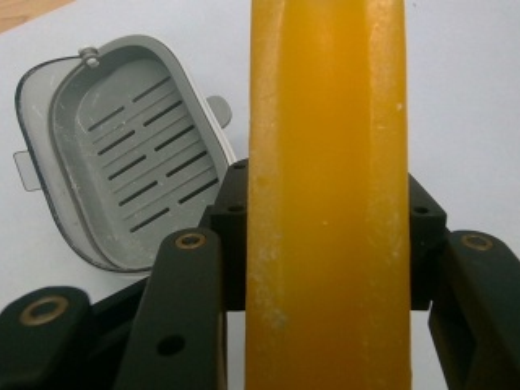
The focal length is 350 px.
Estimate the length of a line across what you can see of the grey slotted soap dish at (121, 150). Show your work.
True span ≈ 8.7 cm
Edges: (44, 191), (208, 112)
Apparent span = √((208 − 44)² + (191 − 112)²) = 182 px
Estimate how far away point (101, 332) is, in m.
0.067
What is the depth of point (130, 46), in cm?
18.7
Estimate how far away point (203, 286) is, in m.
0.064
